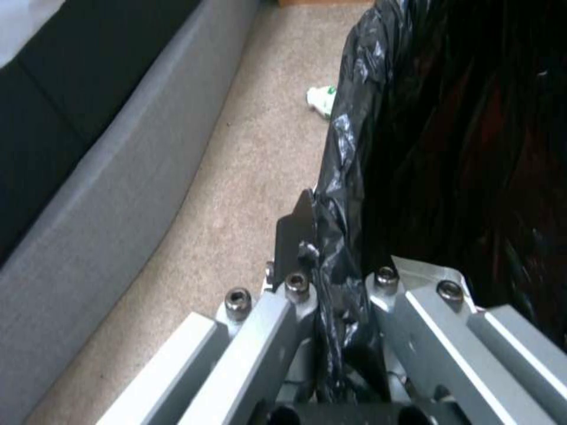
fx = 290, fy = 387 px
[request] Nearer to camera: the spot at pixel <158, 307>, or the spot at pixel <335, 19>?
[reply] The spot at pixel <158, 307>
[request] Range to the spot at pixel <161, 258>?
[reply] Approximately 58.2 cm
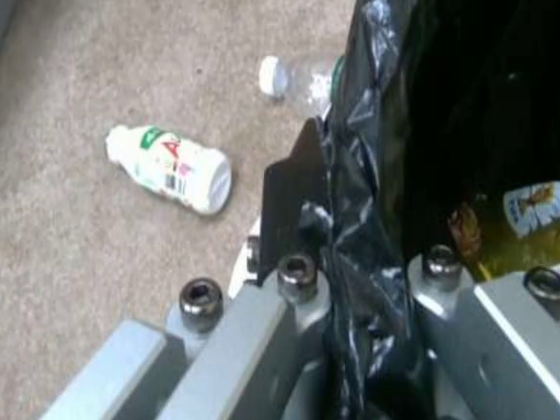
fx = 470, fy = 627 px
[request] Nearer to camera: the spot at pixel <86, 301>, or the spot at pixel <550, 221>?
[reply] The spot at pixel <550, 221>
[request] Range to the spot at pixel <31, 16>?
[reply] Approximately 70.5 cm
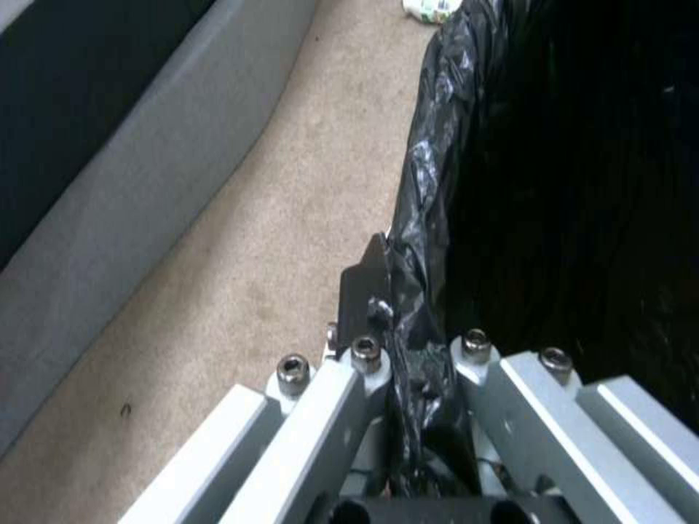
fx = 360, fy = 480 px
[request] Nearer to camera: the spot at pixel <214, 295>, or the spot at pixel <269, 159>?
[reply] The spot at pixel <214, 295>
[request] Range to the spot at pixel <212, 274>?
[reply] Approximately 60.1 cm
